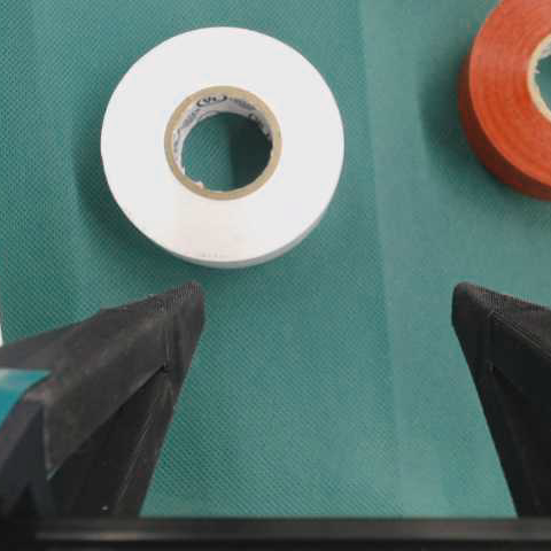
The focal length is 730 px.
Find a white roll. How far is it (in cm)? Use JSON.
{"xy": [203, 74], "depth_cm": 23.0}
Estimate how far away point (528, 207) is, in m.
0.249
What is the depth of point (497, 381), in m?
0.141
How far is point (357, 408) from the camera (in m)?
0.239
